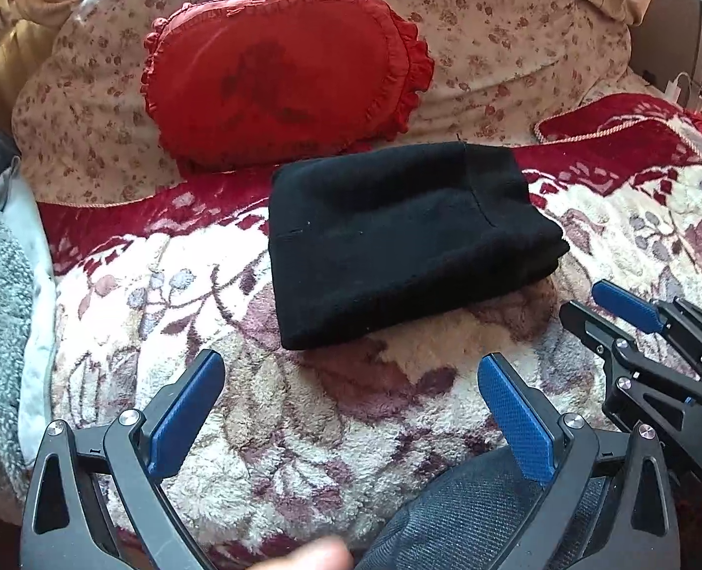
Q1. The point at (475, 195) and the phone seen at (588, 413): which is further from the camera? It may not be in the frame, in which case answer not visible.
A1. not visible

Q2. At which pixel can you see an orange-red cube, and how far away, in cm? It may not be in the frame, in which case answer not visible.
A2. not visible

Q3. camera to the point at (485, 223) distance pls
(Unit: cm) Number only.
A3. 18.6

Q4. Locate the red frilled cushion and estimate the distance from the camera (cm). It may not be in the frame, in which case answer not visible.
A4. (286, 73), 30.6 centimetres

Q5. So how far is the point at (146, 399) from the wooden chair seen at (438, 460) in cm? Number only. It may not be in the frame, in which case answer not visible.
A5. not visible

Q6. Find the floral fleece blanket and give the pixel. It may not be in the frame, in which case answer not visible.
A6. (306, 425)

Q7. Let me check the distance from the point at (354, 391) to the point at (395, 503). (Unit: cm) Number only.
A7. 7.9

